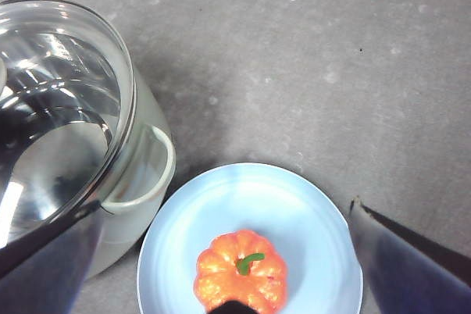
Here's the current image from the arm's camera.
> Would telling the robot to swing its gripper leftward in the camera frame send it toward it or away from it, with respect to the lid? Answer in JSON.
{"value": "toward it"}
> Suppose the lid slid a tiny bit left within the picture. Would its on-screen distance from the speckled orange-red pumpkin grow? Answer in JSON.
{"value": "yes"}
